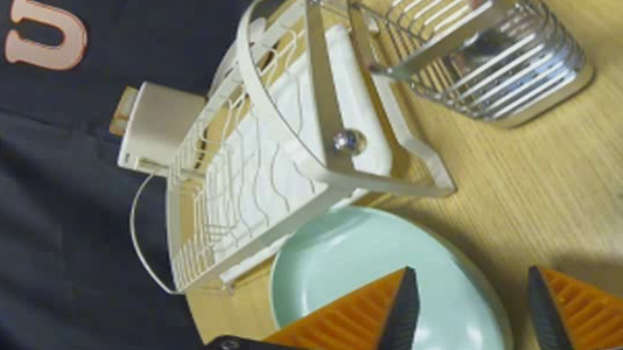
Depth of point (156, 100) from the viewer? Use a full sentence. Point (156, 100) sits 699 millimeters from the camera.
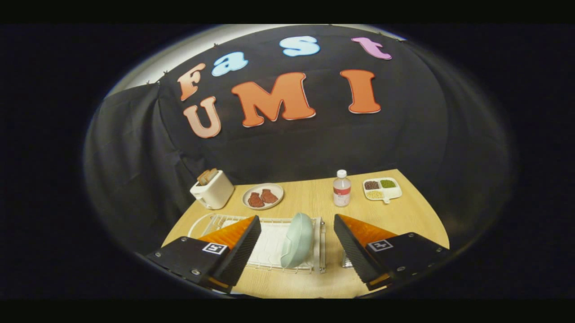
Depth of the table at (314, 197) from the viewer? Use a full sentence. The table at (314, 197) sits 607 millimeters from the camera.
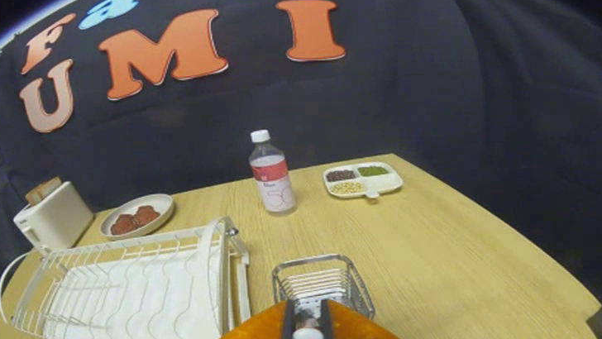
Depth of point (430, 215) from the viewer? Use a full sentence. Point (430, 215) sits 431 millimeters from the camera.
